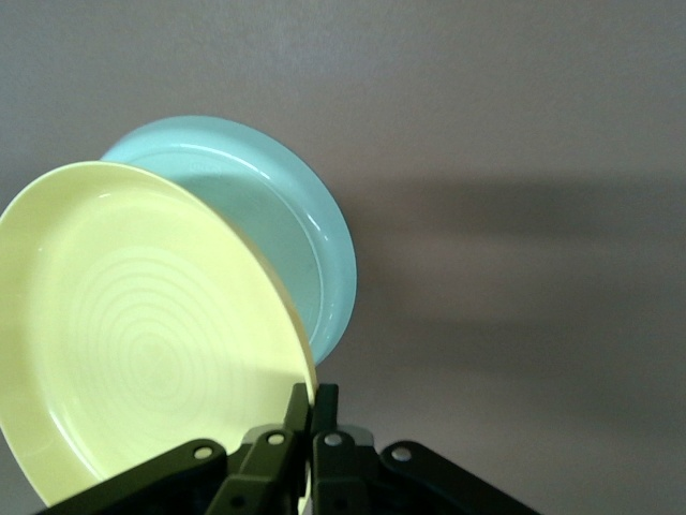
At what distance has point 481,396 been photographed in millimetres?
253

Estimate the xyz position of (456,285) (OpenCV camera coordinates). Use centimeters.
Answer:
(6.2, 1.5, 23.3)

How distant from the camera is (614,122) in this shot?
0.195 m

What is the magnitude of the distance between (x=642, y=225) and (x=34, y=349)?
30.6 cm

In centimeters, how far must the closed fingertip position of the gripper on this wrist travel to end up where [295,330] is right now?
3.9

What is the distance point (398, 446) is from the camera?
0.111m

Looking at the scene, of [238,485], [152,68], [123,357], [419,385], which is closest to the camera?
[238,485]

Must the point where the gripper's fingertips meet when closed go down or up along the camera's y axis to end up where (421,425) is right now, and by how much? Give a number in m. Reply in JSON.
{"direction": "down", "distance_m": 0.047}

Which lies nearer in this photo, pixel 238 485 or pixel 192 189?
pixel 238 485

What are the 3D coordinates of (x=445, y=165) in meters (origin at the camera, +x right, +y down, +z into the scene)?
(0.051, -0.048, 0.213)

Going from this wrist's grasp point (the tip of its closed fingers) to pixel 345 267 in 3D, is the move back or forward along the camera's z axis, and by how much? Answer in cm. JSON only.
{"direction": "forward", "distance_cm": 7.1}

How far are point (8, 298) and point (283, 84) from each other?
165mm

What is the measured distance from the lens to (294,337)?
14.8 centimetres

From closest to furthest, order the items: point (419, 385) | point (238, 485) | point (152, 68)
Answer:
1. point (238, 485)
2. point (152, 68)
3. point (419, 385)

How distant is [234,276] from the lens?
0.160 m

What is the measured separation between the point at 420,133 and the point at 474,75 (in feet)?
0.119

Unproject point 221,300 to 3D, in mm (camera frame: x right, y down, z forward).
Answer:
(-50, 17, 165)

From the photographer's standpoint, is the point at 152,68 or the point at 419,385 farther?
the point at 419,385

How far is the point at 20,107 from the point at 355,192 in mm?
201

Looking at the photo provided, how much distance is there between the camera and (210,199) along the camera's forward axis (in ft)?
0.731

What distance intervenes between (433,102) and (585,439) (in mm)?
219

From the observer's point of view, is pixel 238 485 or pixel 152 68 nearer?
pixel 238 485

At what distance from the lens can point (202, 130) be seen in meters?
0.221

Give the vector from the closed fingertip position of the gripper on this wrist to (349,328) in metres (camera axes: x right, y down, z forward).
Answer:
(0.013, -0.018, 0.088)

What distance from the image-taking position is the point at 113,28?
21.7 cm

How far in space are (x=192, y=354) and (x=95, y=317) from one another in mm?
52

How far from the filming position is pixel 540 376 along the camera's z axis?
0.243 metres
